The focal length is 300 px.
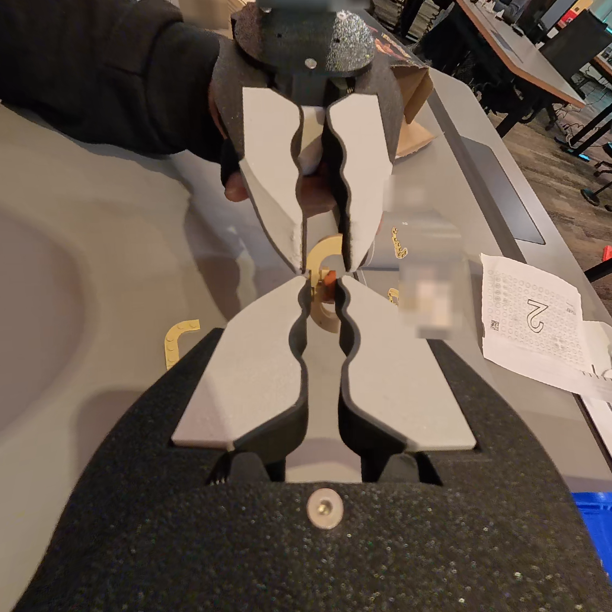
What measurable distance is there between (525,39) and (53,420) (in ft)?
11.99

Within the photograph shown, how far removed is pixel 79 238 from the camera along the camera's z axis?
0.23 m

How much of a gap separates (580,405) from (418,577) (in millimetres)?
417

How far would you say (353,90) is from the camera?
0.15 metres

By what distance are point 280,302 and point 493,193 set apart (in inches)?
21.67

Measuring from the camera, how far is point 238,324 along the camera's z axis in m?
0.10

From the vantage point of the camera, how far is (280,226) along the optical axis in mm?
130

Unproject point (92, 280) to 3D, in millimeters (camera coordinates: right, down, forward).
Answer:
(-148, -19, 221)

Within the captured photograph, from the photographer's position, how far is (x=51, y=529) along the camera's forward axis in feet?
0.52

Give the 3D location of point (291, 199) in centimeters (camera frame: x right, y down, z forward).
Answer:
(-0.5, -4.6, 13.0)

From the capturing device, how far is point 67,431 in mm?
178

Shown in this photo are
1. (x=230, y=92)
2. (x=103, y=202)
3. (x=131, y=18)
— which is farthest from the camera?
(x=103, y=202)

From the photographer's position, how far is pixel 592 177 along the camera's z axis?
138.45 inches

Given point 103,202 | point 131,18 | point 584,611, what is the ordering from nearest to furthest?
point 584,611 → point 131,18 → point 103,202

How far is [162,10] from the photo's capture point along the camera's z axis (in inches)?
8.33

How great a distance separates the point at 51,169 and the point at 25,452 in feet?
0.69

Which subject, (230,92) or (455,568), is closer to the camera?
(455,568)

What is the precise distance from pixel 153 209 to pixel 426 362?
262 mm

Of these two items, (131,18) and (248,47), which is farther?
(131,18)

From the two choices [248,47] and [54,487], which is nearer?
[248,47]

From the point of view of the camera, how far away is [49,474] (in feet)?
0.55

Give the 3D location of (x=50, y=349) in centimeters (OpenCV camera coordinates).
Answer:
(-15.4, 2.6, 19.4)
